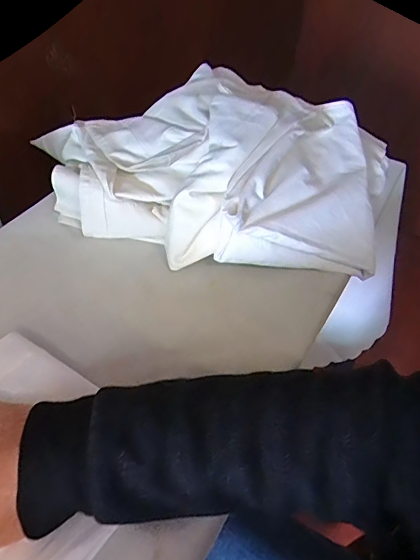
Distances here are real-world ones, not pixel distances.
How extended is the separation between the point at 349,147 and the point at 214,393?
40.8cm

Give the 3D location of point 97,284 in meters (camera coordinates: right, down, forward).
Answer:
(-0.127, 0.005, 0.508)

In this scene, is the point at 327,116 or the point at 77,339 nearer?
the point at 77,339

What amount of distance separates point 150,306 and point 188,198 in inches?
4.84

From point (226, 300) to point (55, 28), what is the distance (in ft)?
3.881

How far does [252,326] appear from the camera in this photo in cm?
45.3

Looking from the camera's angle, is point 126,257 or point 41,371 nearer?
point 41,371

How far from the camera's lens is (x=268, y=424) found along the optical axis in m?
0.296

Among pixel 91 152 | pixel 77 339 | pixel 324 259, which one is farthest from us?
pixel 91 152

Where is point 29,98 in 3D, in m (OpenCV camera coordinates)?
(-0.486, -0.491, 1.217)

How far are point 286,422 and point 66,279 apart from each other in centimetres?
31.9

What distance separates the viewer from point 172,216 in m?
0.497

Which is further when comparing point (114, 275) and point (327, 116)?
point (327, 116)

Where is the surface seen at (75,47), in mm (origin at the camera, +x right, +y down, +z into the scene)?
(-378, -653, 1264)

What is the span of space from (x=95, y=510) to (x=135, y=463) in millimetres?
40

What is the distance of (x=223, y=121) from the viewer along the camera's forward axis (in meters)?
0.530

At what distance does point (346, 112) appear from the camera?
0.606 m

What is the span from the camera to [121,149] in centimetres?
56.7

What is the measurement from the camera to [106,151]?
565mm

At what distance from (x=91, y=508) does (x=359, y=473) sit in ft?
0.568

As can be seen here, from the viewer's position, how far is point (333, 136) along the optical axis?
0.597 meters

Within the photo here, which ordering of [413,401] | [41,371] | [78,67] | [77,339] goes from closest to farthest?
[413,401] → [41,371] → [77,339] → [78,67]

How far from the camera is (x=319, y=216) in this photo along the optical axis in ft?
1.676
